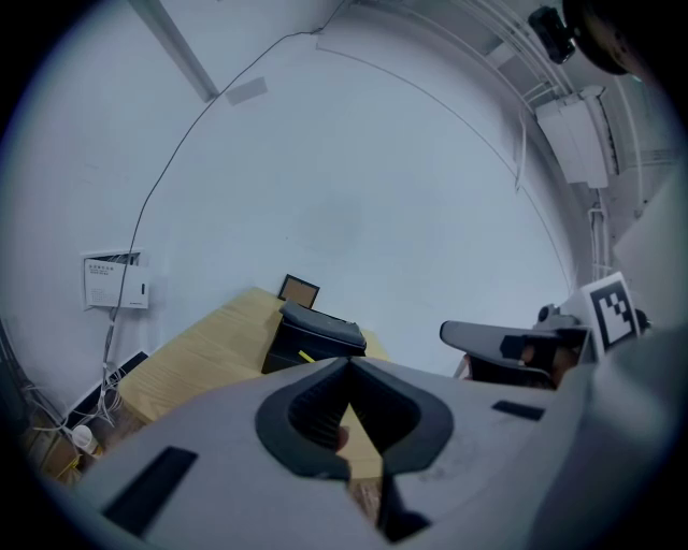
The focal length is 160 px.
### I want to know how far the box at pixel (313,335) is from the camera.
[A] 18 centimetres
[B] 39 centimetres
B

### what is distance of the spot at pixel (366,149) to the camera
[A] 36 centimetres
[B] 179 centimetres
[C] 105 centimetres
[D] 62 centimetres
D

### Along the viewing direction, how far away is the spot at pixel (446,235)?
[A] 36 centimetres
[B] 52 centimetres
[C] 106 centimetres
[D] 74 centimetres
D

